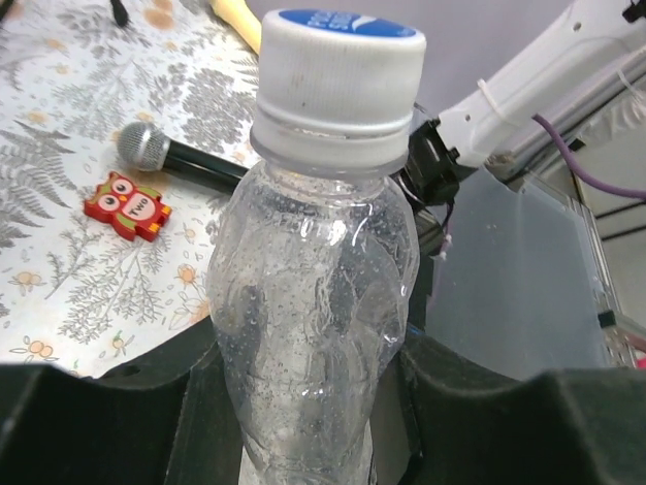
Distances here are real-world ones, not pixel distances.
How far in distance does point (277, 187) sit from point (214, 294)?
28 mm

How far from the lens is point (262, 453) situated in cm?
9.5

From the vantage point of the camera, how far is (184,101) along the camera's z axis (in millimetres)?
509

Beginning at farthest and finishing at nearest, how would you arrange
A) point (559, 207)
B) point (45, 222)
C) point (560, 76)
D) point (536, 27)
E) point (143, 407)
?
point (559, 207), point (536, 27), point (560, 76), point (45, 222), point (143, 407)

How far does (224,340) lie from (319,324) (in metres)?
0.025

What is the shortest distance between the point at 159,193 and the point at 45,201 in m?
0.104

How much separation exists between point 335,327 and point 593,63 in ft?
1.379

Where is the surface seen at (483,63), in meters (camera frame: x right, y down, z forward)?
(0.279, -0.311, 0.708)

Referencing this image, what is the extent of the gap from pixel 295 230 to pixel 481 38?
73.9cm

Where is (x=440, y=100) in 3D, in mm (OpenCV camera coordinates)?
(223, -270, 776)

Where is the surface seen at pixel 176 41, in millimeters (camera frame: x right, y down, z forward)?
(-203, -279, 557)

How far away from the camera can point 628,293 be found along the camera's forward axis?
205.8 centimetres

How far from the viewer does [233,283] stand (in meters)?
0.080

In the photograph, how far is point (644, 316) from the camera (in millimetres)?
1929

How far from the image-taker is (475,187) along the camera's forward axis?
0.753 meters

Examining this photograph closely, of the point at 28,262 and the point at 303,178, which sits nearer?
the point at 303,178

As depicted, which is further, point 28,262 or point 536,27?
point 536,27

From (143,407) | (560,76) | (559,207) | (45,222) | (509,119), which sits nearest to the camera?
(143,407)

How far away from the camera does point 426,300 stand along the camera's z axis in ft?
1.787

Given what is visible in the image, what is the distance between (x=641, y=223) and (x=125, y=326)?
2700 mm

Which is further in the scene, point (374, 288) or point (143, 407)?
point (374, 288)

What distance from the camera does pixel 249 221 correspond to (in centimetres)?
7.9

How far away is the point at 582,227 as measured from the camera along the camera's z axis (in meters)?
0.890
